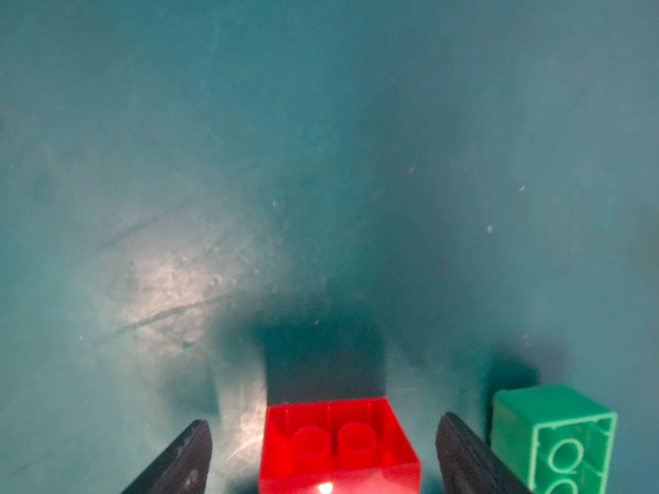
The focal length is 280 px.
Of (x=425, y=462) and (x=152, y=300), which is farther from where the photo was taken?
(x=425, y=462)

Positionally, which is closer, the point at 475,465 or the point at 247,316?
the point at 475,465

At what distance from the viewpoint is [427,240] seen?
0.104 m

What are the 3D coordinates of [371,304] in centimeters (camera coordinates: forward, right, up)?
(10.3, 1.5, -2.1)

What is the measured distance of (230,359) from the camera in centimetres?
9.7

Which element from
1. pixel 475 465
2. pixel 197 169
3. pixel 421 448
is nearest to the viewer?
pixel 475 465

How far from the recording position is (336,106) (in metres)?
0.095

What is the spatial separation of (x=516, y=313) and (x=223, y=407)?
121mm

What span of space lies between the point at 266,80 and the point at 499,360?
0.132 meters

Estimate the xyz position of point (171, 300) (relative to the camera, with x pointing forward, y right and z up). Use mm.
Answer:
(92, -55, -17)

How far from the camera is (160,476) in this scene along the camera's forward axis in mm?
62

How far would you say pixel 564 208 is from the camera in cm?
11.1

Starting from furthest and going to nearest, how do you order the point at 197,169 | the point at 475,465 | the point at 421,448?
the point at 421,448 → the point at 197,169 → the point at 475,465

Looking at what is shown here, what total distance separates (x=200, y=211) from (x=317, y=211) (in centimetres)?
3.9

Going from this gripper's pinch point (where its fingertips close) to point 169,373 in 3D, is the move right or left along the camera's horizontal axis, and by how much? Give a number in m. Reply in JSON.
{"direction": "left", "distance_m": 0.053}

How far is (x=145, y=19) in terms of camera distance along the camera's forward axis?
0.276 ft

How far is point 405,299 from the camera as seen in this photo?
0.105 meters

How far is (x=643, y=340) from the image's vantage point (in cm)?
12.4

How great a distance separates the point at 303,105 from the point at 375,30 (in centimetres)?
3.1

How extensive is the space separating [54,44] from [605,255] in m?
0.202

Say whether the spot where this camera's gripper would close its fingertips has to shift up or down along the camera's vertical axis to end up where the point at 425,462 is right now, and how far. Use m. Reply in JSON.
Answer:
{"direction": "down", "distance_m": 0.028}

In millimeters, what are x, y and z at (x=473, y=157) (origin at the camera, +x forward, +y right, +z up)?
(104, 51, 29)

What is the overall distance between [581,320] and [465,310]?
0.053 metres

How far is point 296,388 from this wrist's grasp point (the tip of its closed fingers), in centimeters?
1.7

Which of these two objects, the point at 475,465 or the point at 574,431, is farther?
the point at 574,431

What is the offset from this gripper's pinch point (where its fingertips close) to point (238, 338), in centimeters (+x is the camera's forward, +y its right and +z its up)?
(0.7, -2.9, 2.7)

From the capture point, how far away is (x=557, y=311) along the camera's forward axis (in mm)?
116
